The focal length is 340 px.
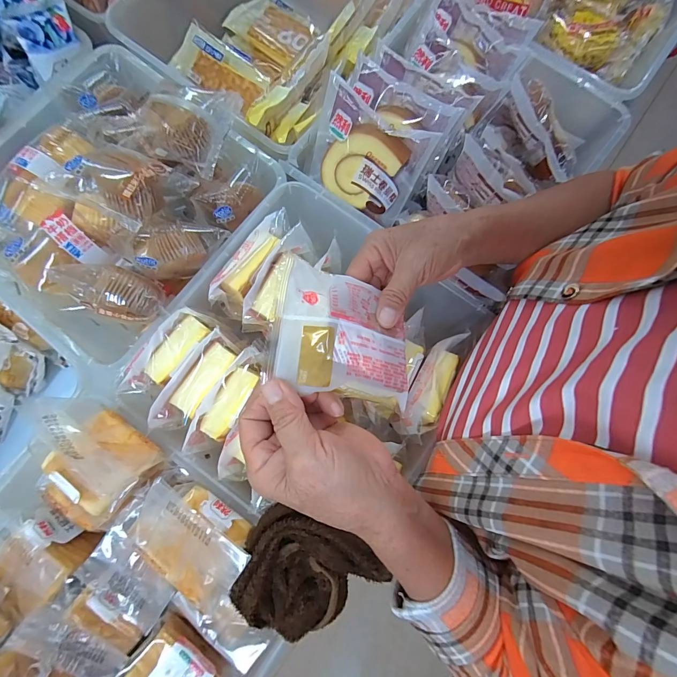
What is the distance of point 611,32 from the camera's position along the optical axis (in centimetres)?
37.1

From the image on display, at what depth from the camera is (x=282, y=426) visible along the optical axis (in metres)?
0.201

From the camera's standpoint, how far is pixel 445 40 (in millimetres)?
348

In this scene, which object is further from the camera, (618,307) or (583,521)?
(618,307)

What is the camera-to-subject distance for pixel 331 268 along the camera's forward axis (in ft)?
1.271

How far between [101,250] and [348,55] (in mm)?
344

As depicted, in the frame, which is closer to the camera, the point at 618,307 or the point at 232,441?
the point at 618,307

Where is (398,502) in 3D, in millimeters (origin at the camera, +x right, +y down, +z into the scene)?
(35, 96, 201)

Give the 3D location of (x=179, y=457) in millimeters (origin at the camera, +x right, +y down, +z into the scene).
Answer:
(-149, 111, 321)

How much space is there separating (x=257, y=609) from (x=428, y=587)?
145 millimetres

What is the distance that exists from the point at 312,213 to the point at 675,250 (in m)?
0.293

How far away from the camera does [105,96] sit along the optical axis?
1.223ft

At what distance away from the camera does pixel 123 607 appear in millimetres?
310

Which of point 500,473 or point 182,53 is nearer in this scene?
point 500,473

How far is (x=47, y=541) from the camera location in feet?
1.029

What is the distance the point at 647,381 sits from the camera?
0.160 meters

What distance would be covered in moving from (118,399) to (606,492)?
1.215 ft

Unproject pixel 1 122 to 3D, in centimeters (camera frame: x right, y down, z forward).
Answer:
(-34.7, -22.2, 35.3)

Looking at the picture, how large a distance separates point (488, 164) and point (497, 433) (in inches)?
9.89

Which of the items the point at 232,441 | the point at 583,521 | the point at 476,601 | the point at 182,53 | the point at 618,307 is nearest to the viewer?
the point at 583,521

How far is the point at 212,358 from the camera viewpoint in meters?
0.333

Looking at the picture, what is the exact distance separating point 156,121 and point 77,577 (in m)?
0.426

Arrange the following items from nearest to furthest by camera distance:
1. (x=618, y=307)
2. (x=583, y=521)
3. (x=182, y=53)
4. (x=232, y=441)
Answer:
(x=583, y=521), (x=618, y=307), (x=232, y=441), (x=182, y=53)
